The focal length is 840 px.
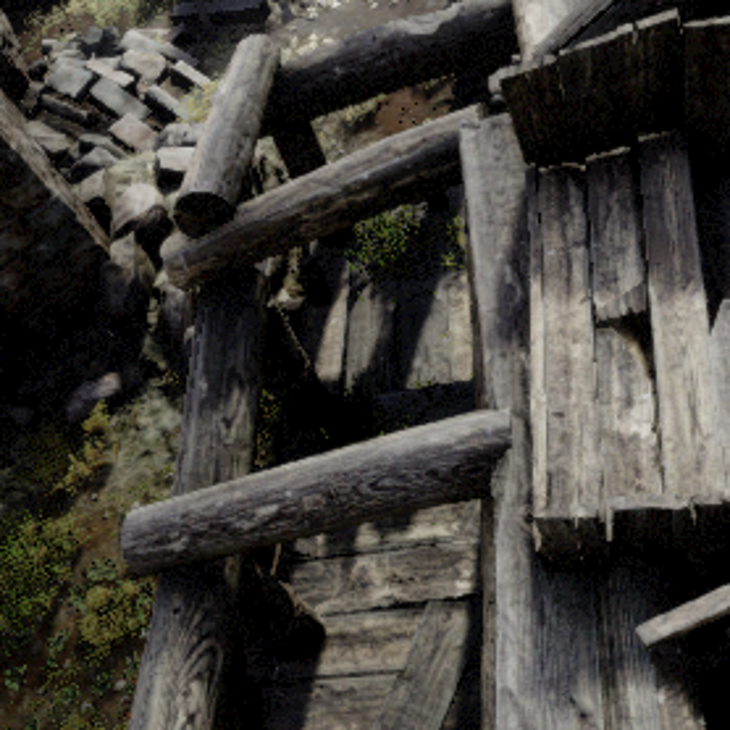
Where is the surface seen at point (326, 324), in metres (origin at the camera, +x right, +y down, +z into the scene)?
(-0.43, -0.37, 8.73)

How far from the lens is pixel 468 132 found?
202 inches

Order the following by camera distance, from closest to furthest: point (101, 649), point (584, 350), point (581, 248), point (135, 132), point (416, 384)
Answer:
point (584, 350) < point (581, 248) < point (101, 649) < point (416, 384) < point (135, 132)

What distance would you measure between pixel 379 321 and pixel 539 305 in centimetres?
474

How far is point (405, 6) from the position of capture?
1225cm

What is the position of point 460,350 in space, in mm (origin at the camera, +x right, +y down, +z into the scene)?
(880, -93, 8255)

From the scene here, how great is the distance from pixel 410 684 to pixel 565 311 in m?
3.60

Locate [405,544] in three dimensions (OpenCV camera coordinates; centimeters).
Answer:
(32, 156, 710)

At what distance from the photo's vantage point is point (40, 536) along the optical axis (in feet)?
26.1

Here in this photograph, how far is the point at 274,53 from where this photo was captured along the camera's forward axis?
290 inches

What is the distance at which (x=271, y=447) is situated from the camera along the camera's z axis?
8.44 metres

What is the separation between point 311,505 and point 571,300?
1.60 metres

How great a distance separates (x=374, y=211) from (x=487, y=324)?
1.65 meters

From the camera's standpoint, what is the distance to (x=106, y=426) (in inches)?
360

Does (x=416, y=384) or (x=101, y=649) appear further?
(x=416, y=384)

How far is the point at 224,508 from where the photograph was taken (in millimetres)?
4508

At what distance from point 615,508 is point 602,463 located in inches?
17.9

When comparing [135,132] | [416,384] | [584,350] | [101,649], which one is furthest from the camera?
[135,132]

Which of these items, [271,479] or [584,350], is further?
[271,479]

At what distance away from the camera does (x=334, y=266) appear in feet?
30.6

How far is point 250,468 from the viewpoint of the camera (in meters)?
5.62

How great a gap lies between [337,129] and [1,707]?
313 inches

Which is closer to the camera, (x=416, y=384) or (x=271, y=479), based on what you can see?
(x=271, y=479)
